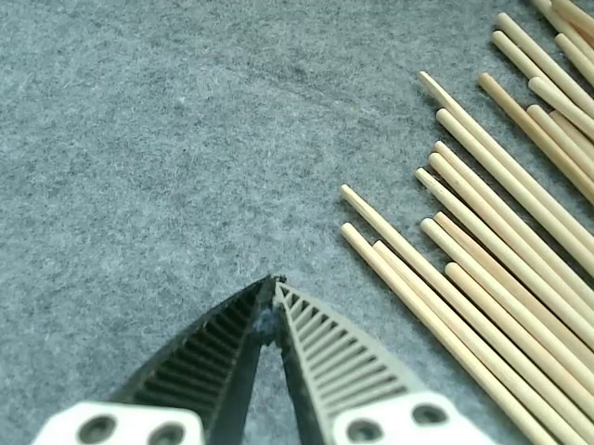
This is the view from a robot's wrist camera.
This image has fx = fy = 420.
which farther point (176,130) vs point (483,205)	Point (176,130).
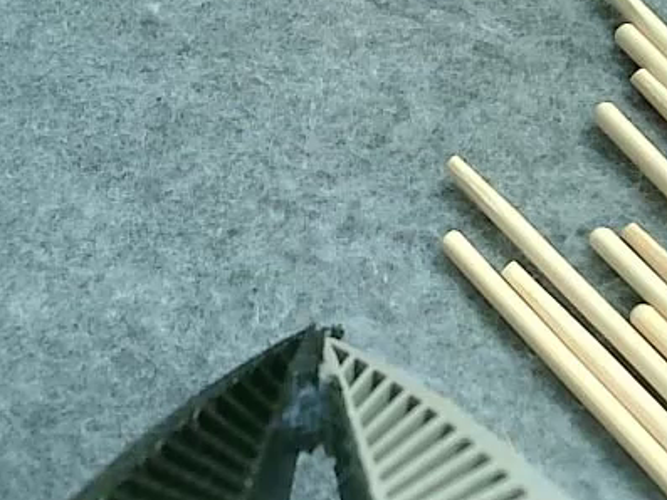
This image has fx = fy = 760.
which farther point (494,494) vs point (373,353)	Point (373,353).
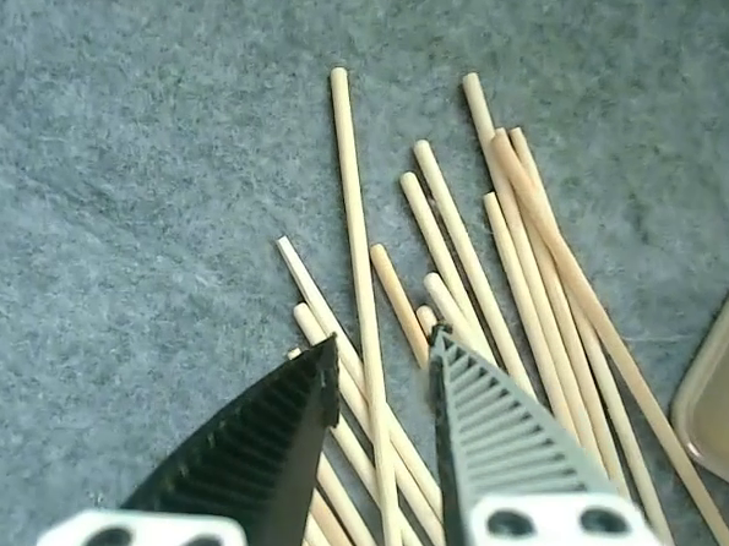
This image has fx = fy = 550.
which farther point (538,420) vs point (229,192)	Point (229,192).
